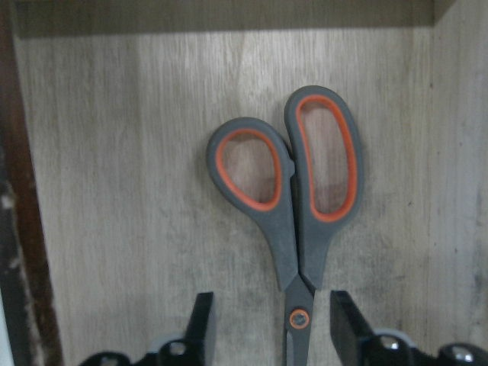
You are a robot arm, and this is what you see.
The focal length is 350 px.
**Determine the left-right offset of the scissors at (299, 232) from the fingertips. Tell me briefly.**
Estimate: 1.6 cm to the right.

**As the gripper's camera sees it, which way, up or down, to aim at the scissors at (299, 232)? Answer in a sentence.**
It has to go up to point at the scissors at (299, 232).

**Distance from the jaw tips to the scissors at (299, 232) along the approach axis? Tell me briefly.**
Close to 2.7 cm.

